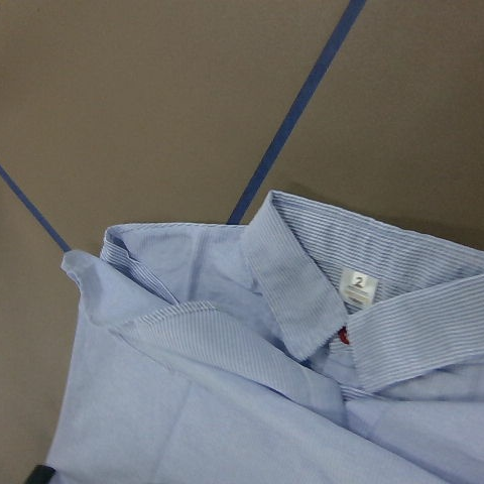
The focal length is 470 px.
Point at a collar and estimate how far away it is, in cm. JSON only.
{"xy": [442, 312], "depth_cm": 26.7}
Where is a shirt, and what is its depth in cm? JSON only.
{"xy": [215, 372], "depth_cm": 34.3}
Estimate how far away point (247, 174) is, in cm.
35.3
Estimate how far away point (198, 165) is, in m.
0.379
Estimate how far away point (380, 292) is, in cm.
29.6
